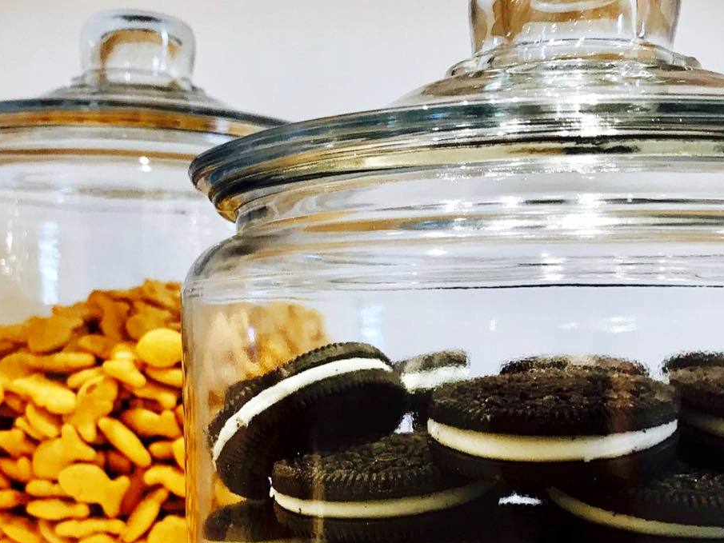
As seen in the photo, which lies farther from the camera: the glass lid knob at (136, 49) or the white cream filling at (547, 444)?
the glass lid knob

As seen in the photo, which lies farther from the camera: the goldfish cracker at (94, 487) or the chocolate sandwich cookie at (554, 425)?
the goldfish cracker

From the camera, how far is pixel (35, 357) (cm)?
roughly 38.3 centimetres

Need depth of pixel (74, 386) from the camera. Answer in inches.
roughly 14.8 inches

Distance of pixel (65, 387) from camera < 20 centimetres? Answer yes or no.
no

